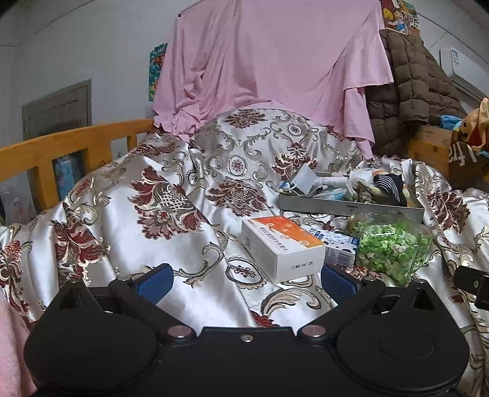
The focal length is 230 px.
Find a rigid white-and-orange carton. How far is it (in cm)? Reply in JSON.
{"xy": [283, 244], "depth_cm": 29.6}
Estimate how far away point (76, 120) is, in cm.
122.3
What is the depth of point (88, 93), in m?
1.157
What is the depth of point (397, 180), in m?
0.467
